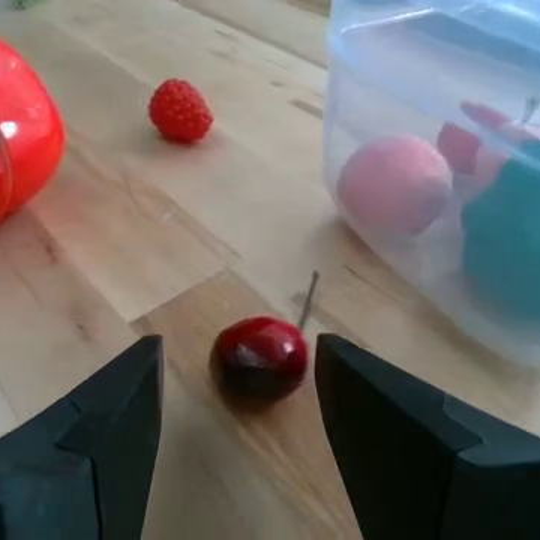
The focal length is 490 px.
Which vertical edge of the picture, right or left, is furthest from the tub seen at (x=491, y=165)? Return JSON. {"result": "left"}
Scanning upward from the bottom edge of the image, which of the cherry seen at (x=258, y=357) or the strawberry seen at (x=179, y=110) do you hit last? Return JSON. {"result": "the strawberry"}
